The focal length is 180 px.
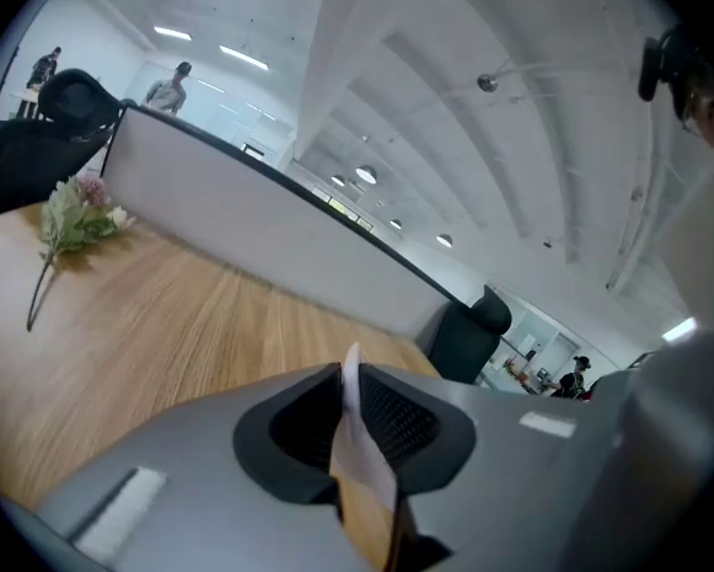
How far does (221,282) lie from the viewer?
348 millimetres

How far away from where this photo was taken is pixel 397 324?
74.8 centimetres

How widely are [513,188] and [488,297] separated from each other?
4293 mm

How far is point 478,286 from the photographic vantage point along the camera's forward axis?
18.038 feet

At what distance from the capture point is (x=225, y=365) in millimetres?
215

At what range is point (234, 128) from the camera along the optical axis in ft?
9.864

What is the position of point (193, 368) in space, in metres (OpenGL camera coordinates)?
(-0.205, -0.107, -0.178)

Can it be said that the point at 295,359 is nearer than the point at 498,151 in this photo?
Yes

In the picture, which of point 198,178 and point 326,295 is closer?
point 198,178

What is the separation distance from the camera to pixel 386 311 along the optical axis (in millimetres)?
694

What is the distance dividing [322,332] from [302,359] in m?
0.121

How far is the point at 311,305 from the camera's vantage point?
526mm

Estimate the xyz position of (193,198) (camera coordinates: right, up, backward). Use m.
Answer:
(-0.401, 0.210, -0.334)

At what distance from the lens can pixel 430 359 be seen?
0.796m

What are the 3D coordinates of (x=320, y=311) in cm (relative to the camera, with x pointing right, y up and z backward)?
(-10.6, -7.5, -52.6)

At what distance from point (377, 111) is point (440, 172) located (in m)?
2.220

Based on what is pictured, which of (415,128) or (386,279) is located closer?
(386,279)

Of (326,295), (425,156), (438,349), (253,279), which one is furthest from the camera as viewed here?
(425,156)

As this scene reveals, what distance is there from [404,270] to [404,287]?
0.070m

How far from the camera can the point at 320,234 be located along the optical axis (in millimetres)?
486

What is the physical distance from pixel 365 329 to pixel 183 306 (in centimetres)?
50.1

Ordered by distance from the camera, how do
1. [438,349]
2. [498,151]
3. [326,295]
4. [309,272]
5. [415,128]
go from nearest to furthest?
1. [309,272]
2. [326,295]
3. [438,349]
4. [498,151]
5. [415,128]

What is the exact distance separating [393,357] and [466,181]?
16.683 feet
